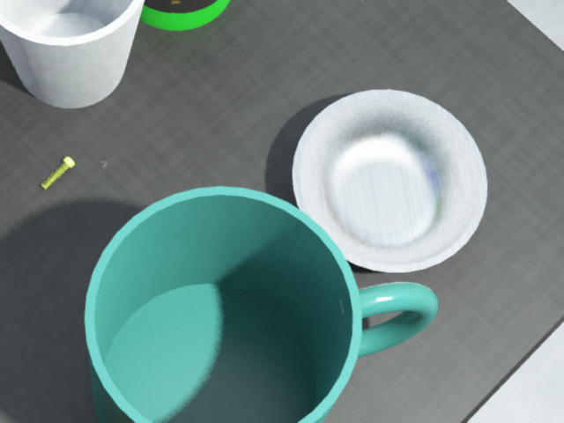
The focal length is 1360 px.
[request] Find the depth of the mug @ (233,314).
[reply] Somewhere near 543 millimeters.
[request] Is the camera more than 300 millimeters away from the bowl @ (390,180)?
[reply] Yes.
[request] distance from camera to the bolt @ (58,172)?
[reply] The depth is 558 millimeters.
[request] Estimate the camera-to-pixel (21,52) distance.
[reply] About 517 millimeters.
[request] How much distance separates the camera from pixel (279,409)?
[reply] 531 millimeters or so.
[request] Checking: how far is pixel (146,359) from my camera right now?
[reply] Depth: 533 millimeters.
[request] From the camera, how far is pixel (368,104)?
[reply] The camera is 563 millimeters from pixel (368,104).
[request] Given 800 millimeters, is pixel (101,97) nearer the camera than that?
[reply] Yes.
